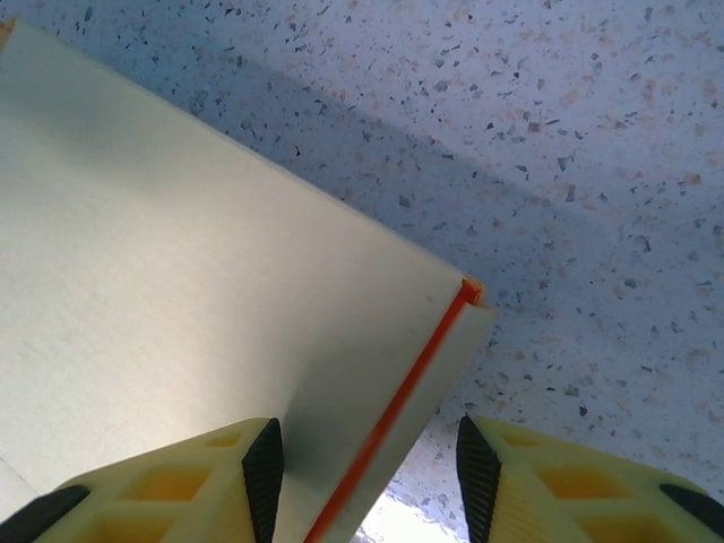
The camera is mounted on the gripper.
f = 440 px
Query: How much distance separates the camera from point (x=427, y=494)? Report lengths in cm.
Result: 12.5 centimeters
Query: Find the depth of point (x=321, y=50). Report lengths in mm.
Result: 139 millimeters
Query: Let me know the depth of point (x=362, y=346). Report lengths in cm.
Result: 9.0 centimeters
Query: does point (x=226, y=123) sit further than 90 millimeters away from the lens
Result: yes
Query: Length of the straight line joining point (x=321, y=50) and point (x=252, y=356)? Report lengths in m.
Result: 0.100 meters
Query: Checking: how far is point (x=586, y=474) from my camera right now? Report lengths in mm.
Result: 68 millimeters
